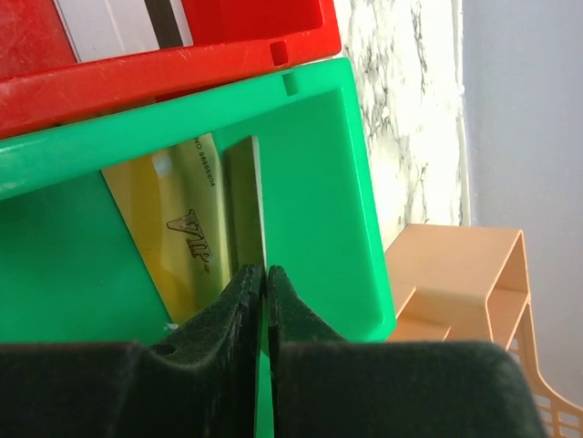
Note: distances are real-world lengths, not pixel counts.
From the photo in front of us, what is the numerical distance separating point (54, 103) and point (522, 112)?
1.457 feet

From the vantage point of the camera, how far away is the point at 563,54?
373 millimetres

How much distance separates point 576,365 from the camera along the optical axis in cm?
43.7

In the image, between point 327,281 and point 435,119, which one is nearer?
point 327,281

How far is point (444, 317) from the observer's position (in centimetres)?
26.9

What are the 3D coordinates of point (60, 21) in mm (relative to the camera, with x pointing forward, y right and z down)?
(145, -87, -74)

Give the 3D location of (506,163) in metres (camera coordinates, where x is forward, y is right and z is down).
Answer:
(0.433, 0.232, -0.060)

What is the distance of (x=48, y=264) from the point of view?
0.147 meters

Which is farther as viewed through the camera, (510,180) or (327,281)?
(510,180)

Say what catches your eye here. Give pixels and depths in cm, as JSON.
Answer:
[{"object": "red bin", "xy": [72, 87], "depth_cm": 8.1}, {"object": "green bin", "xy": [318, 182], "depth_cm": 16.6}]

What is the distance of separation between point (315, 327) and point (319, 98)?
93 millimetres

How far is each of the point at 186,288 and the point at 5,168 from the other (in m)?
0.124

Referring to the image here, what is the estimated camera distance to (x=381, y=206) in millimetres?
319

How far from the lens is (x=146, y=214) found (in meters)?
0.172

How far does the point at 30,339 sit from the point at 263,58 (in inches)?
5.20

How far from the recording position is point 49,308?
14.8cm

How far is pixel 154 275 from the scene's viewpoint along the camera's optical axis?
0.177m
